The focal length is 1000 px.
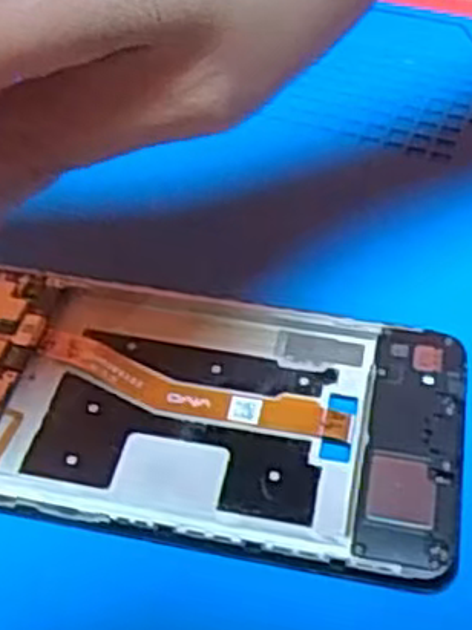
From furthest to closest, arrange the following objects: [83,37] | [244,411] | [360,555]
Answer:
[244,411], [360,555], [83,37]

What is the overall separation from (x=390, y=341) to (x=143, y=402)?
0.209 ft

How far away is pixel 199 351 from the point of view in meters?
0.257

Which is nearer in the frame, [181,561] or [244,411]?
[181,561]

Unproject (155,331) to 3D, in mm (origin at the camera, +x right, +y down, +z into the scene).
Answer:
(-21, 4, 262)

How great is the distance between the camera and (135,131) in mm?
168

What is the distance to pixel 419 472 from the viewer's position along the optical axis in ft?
0.742

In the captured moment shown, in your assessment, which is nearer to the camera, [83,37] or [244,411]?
[83,37]

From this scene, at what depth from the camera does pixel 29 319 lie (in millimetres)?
259

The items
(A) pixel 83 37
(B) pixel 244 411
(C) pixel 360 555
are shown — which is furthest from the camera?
(B) pixel 244 411

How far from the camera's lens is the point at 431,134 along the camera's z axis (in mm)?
332

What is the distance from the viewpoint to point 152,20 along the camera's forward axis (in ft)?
0.474

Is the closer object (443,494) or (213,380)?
(443,494)

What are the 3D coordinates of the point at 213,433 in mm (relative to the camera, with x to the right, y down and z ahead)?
(-5, 27, 239)

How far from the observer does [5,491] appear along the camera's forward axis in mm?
224

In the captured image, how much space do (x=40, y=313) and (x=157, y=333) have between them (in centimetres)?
3.1

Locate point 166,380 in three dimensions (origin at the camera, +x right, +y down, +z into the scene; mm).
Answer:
(-17, 16, 250)

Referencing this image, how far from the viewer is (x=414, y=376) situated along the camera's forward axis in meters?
0.246

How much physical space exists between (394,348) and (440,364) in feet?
0.039

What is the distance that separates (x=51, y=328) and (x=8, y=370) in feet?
0.058

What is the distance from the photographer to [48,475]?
0.229 meters

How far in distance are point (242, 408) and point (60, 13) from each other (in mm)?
126

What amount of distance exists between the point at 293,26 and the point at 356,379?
114 mm
